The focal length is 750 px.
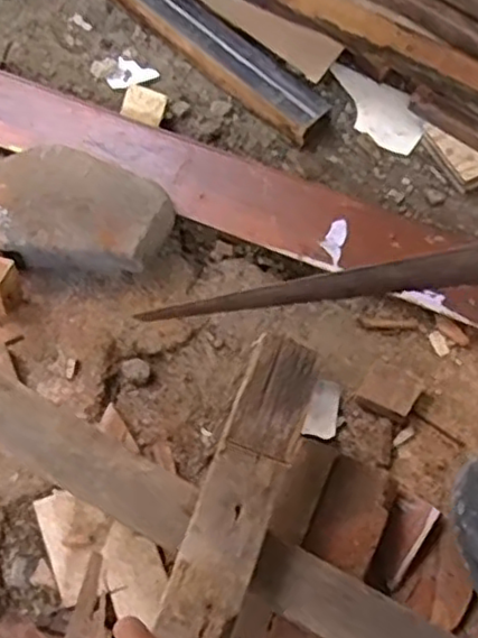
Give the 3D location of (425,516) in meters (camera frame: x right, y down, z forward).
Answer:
(0.179, 0.188, 0.706)

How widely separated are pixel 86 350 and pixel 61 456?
203 millimetres

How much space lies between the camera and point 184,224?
91.1cm

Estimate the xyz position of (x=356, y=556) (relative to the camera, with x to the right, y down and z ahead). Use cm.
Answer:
(10.5, 21.3, 65.9)

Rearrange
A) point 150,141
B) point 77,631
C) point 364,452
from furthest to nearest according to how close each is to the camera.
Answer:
point 150,141 > point 364,452 > point 77,631

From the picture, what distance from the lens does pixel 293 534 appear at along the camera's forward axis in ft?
2.14

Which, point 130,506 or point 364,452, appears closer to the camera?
point 130,506

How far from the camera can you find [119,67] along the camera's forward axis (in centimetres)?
101.0

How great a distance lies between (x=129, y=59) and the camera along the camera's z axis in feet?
3.34

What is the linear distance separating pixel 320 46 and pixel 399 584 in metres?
0.68

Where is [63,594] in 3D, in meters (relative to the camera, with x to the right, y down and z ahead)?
(-0.170, 0.266, 0.709)

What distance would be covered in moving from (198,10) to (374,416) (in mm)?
564

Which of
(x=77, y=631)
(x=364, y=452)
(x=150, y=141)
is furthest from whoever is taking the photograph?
(x=150, y=141)

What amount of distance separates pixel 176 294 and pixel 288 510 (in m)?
0.30

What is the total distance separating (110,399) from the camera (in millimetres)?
811

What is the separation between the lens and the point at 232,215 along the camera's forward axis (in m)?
0.87

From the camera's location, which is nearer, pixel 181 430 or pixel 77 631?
pixel 77 631

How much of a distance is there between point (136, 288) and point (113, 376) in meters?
0.10

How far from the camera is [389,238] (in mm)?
826

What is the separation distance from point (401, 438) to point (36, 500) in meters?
0.38

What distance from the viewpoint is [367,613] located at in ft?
1.97

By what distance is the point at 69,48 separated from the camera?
1.03 meters

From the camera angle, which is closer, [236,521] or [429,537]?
[236,521]
